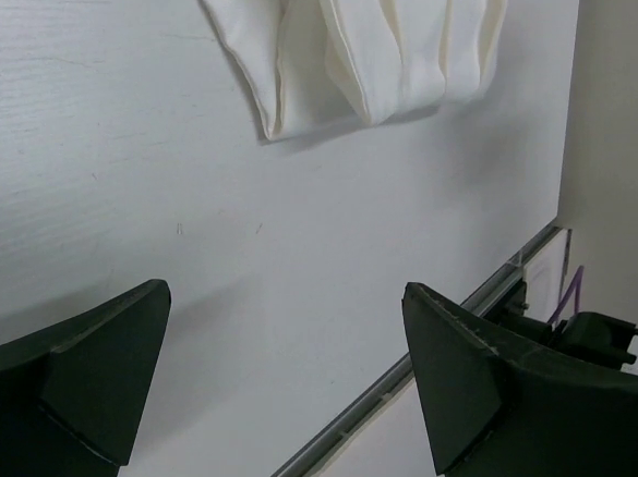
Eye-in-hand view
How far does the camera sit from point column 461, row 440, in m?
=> About 0.096 m.
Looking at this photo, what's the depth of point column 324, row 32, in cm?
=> 25.1 cm from the camera.
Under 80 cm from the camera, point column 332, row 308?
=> yes
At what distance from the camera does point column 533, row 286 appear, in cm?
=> Somewhere near 68.2 cm.
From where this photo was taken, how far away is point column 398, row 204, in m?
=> Approximately 0.356 m.
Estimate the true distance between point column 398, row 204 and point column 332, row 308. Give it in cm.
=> That's roughly 10.6 cm.
